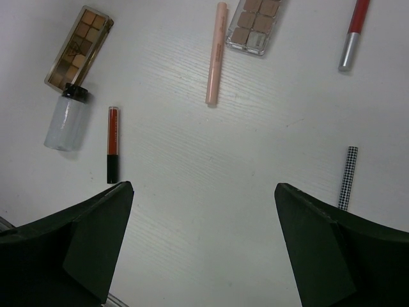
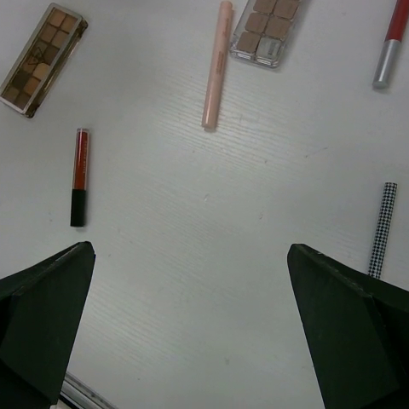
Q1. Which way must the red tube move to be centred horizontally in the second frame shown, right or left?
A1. right

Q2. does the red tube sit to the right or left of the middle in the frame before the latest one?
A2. right

